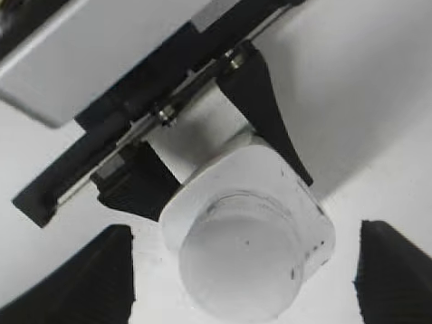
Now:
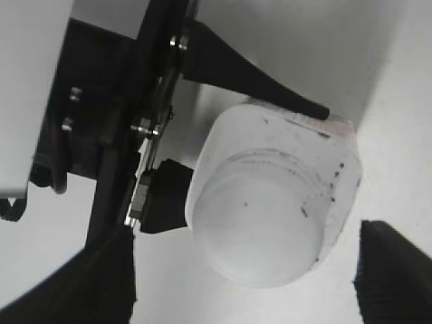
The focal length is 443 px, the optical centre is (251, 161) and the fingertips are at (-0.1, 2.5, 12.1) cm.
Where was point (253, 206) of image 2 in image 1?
[252, 246]
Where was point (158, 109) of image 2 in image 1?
[183, 104]
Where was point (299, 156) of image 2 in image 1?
[295, 218]
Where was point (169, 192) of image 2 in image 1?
[148, 178]
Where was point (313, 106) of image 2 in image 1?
[304, 173]
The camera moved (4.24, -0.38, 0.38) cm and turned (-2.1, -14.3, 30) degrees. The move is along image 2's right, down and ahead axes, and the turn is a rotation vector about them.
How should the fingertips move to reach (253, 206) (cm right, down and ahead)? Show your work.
Match in image 1: (252, 246)
Lens distortion: small
With the camera's turn undone = (252, 246) rotated by (2.1, 14.3, -30) degrees = (400, 192)
Disparity in x = 400 - 253 = 147 px
Pixels from centre = 400 - 251 = 149 px
Depth = (focal length * move right - pixels from centre * move ahead) / disparity = (443 * 4.24 - 149 * 0.38) / 147 = (1878.32 - 56.62) / 147 = 1821.7 / 147 = 12.4 cm
Right of the camera = (x - centre x) * depth / focal length = (253 - 251) * 12.4 / 443 = 0.1 cm
Down from the camera = (y - centre y) * depth / focal length = (206 - 161) * 12.4 / 443 = 1.3 cm
Offset = (right, down, depth) - fingertips = (0.1, 1.3, 12.4) - (-0.1, 2.5, 12.1) = (0.2, -1.2, 0.3) cm
Would the fingertips close on that exact spot? maybe
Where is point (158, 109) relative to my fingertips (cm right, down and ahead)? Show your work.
Match in image 1: (183, 104)
Lens distortion: small
With the camera's turn undone = (183, 104) rotated by (2.1, 14.3, -30) degrees = (266, 102)
Disparity in x = 266 - 158 = 108 px
Pixels from centre = 266 - 251 = 15 px
Depth = (focal length * move right - pixels from centre * move ahead) / disparity = (443 * 4.24 - 15 * 0.38) / 108 = (1878.32 - 5.7) / 108 = 1872.62 / 108 = 17.3 cm
Right of the camera = (x - centre x) * depth / focal length = (158 - 251) * 17.3 / 443 = -3.6 cm
Down from the camera = (y - centre y) * depth / focal length = (109 - 161) * 17.3 / 443 = -2.0 cm
Offset = (right, down, depth) - fingertips = (-3.6, -2.0, 17.3) - (-0.1, 2.5, 12.1) = (-3.5, -4.5, 5.2) cm
Would the fingertips close on that exact spot? no
